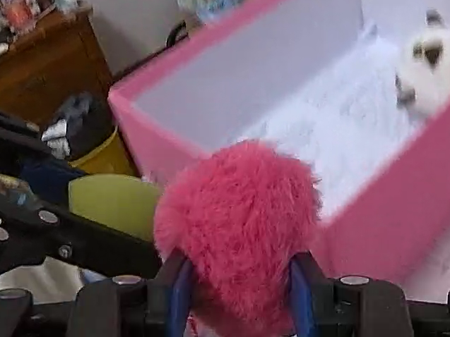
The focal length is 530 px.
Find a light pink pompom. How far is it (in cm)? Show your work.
Location: (244, 206)
Endpoints: (209, 325), (255, 141)
Span in pixels = sqrt((255 - 209)^2 + (325 - 141)^2) = 190 px
Physical span: about 5.2 cm
Distance = focal length * physical span / span in pixels = 530 * 5.2 / 190 = 14.5 cm
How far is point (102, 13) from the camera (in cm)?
173.5
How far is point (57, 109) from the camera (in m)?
1.375
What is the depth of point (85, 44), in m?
1.366
